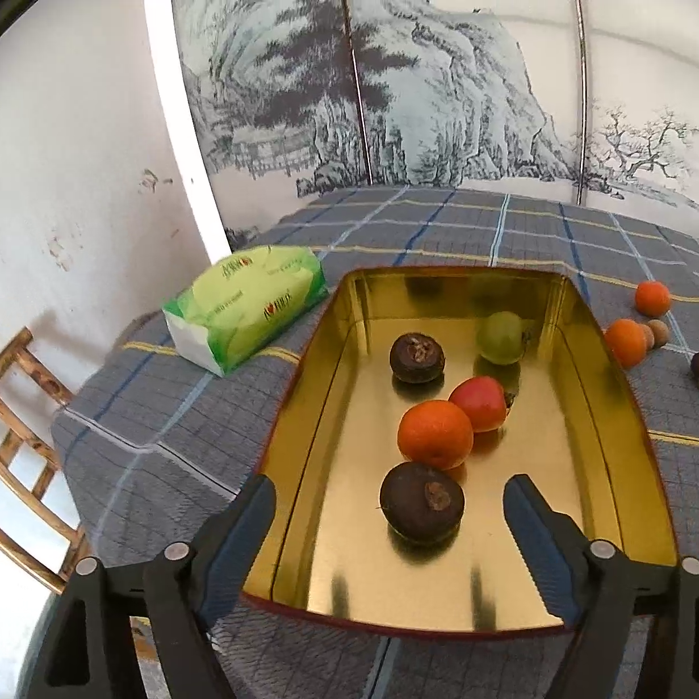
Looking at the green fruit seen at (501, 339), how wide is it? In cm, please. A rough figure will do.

about 3 centimetres

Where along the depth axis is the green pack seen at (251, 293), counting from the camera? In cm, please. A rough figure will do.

about 26 centimetres

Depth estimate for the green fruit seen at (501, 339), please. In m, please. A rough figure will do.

about 0.22 metres

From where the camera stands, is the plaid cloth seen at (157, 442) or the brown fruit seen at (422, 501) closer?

the brown fruit

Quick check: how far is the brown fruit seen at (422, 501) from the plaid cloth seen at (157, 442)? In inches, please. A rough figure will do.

about 7 inches

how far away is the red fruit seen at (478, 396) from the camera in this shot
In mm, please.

about 186 millimetres

